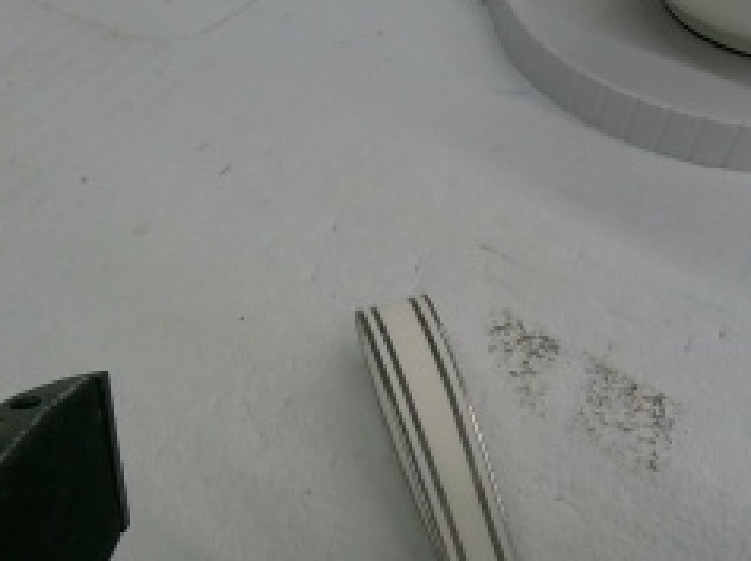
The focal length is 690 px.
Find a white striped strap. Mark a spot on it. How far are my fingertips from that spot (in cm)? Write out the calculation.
Where the fingertips would meet: pixel (427, 410), depth ≈ 11.2 cm
White striped strap: pixel (432, 432), depth ≈ 14.1 cm
Forward = object depth − fingertip depth = 14.1 − 11.2 = 2.9 cm
Right of the fingertips ≈ 0.3 cm
Down from the fingertips ≈ 0.6 cm
Distance = √(forward² + right² + down²) = √(2.9² + 0.3² + 0.6²) = 3.0 cm
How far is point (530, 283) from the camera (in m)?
0.183
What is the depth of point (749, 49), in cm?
21.0
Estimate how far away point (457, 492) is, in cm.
13.6
